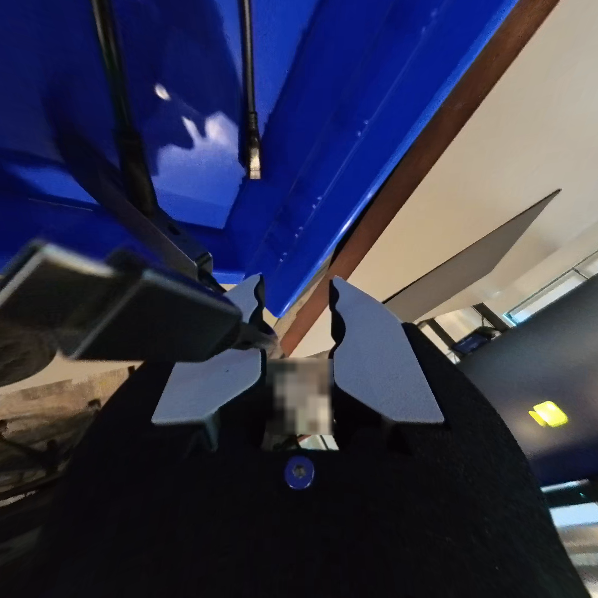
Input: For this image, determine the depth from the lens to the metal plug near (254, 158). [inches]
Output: 7.0 in.
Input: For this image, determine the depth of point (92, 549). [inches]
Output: 1.5 in.
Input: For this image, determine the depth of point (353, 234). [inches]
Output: 11.5 in.
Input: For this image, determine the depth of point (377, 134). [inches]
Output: 5.3 in.
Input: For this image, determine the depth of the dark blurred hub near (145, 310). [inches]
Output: 2.0 in.
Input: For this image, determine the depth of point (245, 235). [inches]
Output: 8.4 in.
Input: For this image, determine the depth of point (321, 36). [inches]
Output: 5.9 in.
